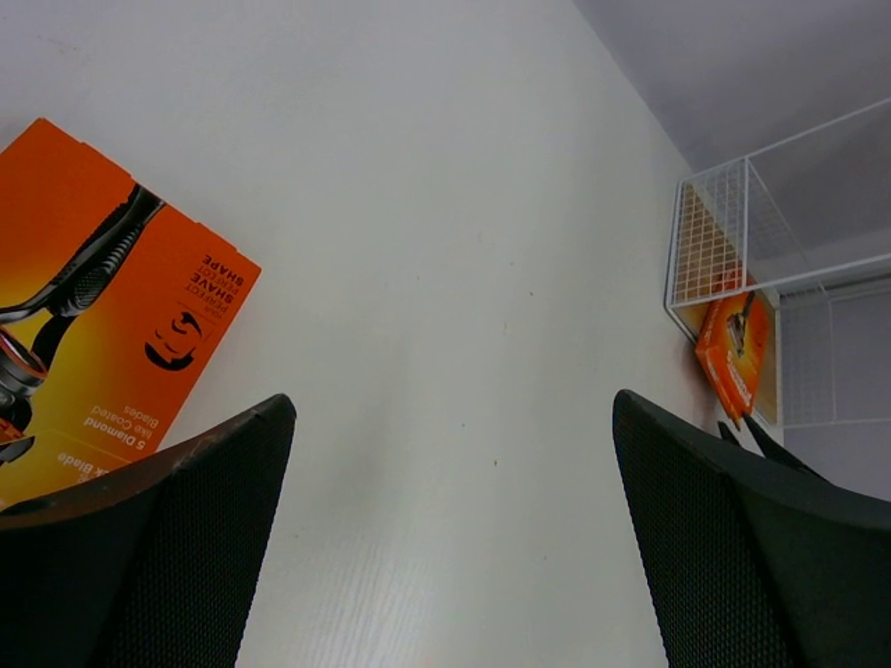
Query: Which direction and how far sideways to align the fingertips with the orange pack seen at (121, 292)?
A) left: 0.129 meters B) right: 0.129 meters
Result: A) left: 0.129 meters
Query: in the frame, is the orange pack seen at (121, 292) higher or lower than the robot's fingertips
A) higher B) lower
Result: A) higher
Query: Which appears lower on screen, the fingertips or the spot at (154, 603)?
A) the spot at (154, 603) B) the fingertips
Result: A) the spot at (154, 603)
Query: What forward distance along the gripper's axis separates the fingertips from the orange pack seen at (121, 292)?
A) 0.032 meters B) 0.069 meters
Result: B) 0.069 meters
